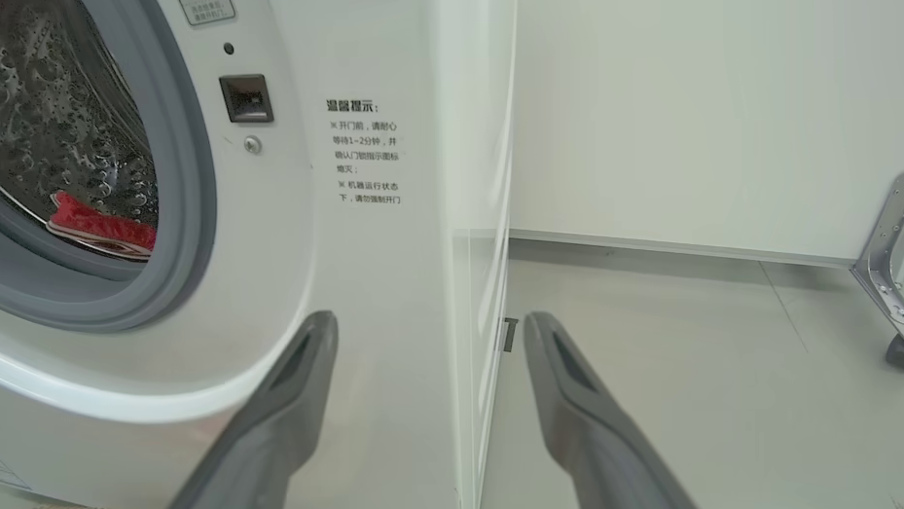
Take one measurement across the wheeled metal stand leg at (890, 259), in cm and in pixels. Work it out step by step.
Physical size ≈ 23.5 cm
Endpoints: (886, 201), (900, 367)
Size in the image = sqrt((900 - 886)^2 + (367 - 201)^2) = 167 px
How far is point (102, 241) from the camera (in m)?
0.40
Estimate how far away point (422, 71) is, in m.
0.17
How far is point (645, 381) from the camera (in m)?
0.65
